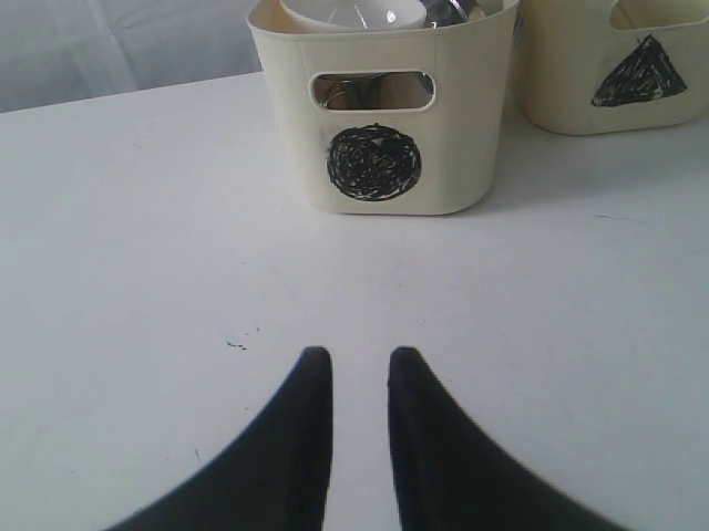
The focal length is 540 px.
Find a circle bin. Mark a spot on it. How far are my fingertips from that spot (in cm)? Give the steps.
Where the fingertips would meet: pixel (360, 386), depth ≈ 12.0 cm
Circle bin: pixel (384, 159), depth ≈ 39.5 cm
Forward = object depth − fingertip depth = 39.5 − 12.0 = 27.5 cm
Right of the fingertips ≈ 2.2 cm
Down from the fingertips ≈ -9.1 cm
Total distance = √(forward² + right² + down²) = √(27.5² + 2.2² + (-9.1)²) = 29.0 cm
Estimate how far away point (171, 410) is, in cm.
31.7
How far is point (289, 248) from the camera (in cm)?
42.7
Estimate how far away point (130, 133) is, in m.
0.625
